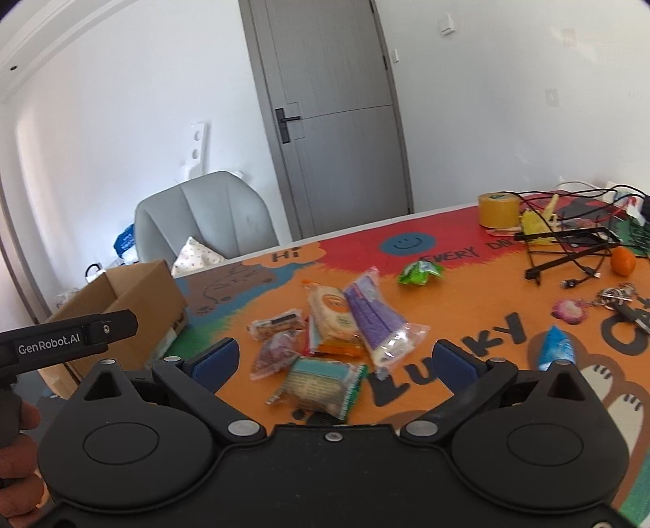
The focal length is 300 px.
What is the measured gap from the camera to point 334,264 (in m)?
0.47

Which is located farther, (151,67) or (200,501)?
(151,67)

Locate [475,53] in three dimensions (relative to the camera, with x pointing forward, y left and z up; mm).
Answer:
(803, -513, 777)

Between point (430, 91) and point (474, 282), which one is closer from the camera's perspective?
point (474, 282)

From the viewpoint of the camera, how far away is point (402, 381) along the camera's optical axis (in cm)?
24.2

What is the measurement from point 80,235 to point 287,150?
5.755 feet

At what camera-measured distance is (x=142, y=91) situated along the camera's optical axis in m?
1.44

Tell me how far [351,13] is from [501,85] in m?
1.30

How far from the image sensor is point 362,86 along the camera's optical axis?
166.4 cm

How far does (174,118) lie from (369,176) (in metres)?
1.34

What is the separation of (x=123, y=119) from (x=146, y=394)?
7.260ft

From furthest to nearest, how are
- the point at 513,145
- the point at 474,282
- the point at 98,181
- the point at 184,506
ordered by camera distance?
the point at 98,181
the point at 513,145
the point at 474,282
the point at 184,506

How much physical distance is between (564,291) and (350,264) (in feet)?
1.00

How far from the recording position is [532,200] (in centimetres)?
55.0

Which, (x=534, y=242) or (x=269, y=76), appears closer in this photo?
(x=534, y=242)

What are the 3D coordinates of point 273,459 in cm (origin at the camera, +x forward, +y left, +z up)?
(4.8, 1.1, -3.6)

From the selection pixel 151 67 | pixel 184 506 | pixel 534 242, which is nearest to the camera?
pixel 184 506

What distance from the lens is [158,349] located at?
1.020 feet

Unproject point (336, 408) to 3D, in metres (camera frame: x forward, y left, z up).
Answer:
(0.212, -0.002, -0.107)

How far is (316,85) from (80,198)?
1.88 m

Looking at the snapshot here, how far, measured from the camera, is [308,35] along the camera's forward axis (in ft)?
4.83

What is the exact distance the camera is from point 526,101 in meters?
0.68

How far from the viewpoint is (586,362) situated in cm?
19.2
